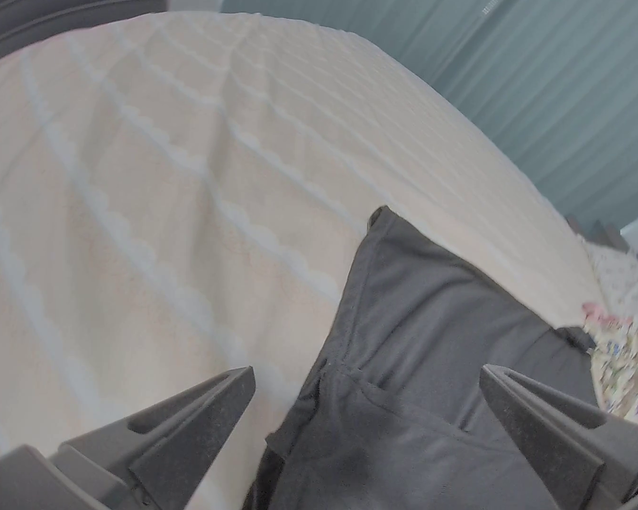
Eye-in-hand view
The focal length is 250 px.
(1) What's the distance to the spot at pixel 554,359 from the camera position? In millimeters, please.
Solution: 259
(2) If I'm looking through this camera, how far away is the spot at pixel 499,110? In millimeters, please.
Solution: 1023
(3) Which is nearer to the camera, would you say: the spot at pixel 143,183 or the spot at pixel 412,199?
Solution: spot at pixel 143,183
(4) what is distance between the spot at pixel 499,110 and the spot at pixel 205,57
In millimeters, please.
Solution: 1484
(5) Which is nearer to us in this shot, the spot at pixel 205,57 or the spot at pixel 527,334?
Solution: spot at pixel 527,334
